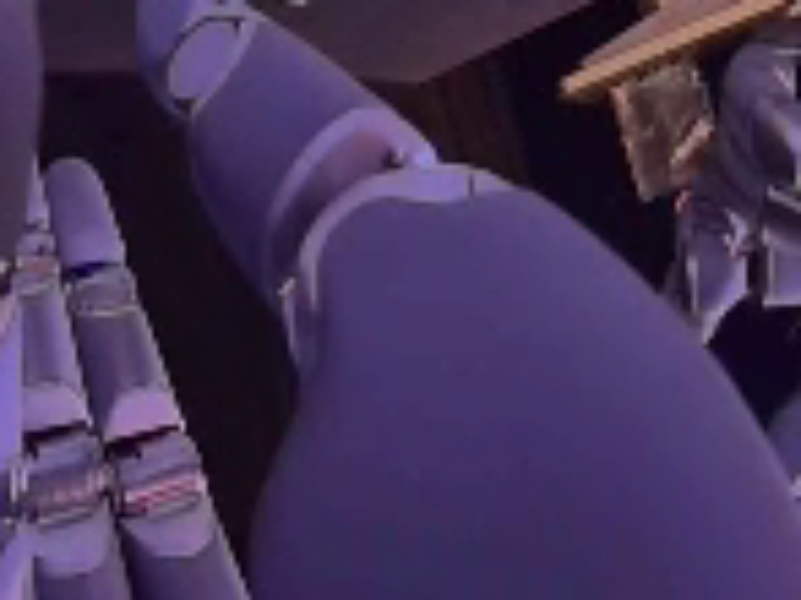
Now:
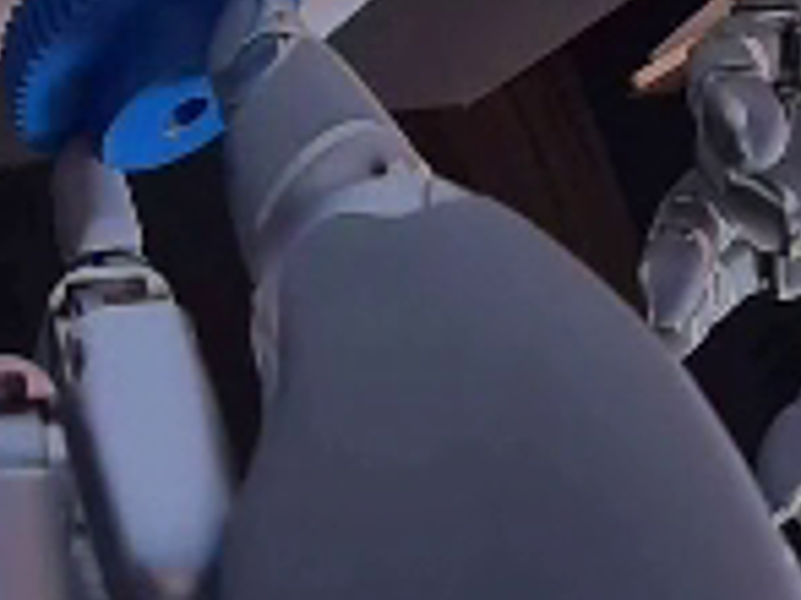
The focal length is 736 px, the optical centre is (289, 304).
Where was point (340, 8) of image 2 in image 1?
out of view
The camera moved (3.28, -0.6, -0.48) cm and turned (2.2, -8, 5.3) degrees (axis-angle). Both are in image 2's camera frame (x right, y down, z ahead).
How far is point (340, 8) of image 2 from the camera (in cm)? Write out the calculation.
Same point in image 1: out of view, so can't triangulate
Depth by eye ≈ 30.3 cm
